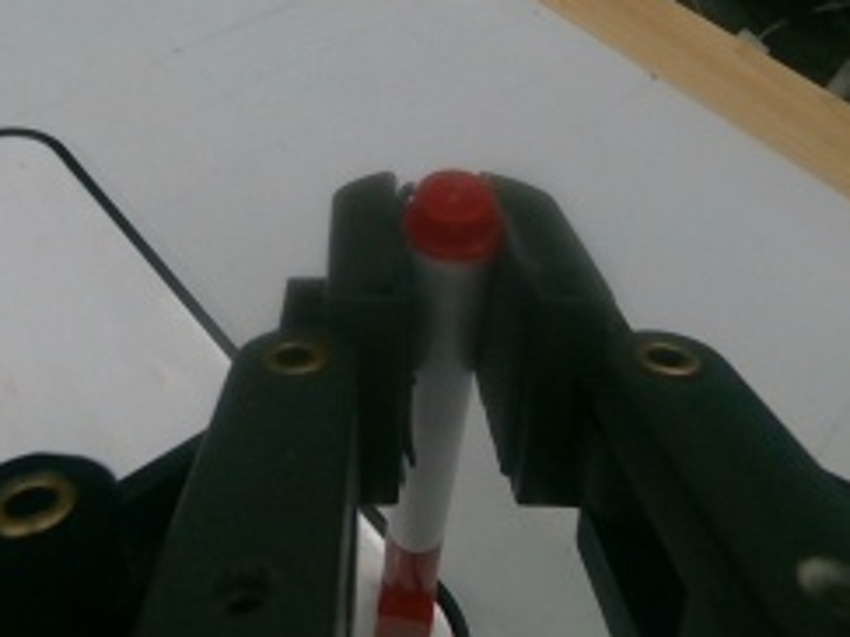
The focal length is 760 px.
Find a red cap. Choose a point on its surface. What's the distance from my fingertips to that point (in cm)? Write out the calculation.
Where the fingertips would meet: pixel (433, 264), depth ≈ 11.2 cm
Red cap: pixel (452, 222), depth ≈ 8.8 cm
Forward = object depth − fingertip depth = 8.8 − 11.2 = -2.4 cm
Right of the fingertips ≈ 0.0 cm
Down from the fingertips ≈ -0.6 cm
Total distance = √(forward² + right² + down²) = √((-2.4)² + 0.0² + (-0.6)²) = 2.5 cm
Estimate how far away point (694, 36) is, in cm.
37.7
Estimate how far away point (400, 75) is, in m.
0.291
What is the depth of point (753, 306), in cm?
24.3
